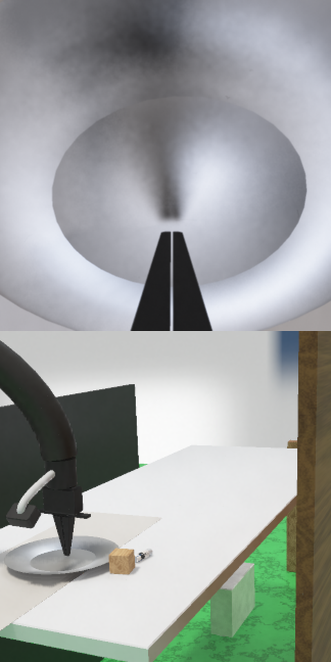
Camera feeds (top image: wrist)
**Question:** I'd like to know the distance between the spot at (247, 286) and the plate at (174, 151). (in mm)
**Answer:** 107mm

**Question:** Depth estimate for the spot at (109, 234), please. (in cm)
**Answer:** 16cm

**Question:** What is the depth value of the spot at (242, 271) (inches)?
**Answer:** 7in

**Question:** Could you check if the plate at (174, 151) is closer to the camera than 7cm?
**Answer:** no

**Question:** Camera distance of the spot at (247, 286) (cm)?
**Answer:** 18cm

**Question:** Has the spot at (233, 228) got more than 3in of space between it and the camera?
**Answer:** yes

